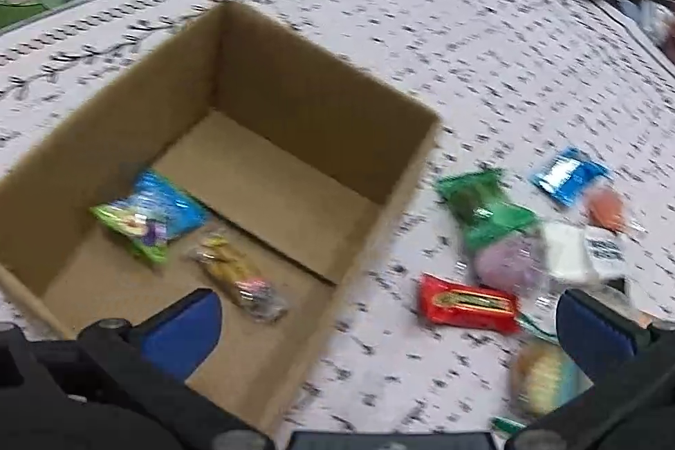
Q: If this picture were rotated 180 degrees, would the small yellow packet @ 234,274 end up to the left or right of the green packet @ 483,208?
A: right
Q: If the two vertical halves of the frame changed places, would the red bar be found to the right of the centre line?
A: no
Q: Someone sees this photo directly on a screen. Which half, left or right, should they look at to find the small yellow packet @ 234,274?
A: left
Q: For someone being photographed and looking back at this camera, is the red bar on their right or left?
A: left
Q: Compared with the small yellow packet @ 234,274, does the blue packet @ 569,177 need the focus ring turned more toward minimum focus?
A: no
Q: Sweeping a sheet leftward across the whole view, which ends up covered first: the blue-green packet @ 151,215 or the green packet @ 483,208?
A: the green packet
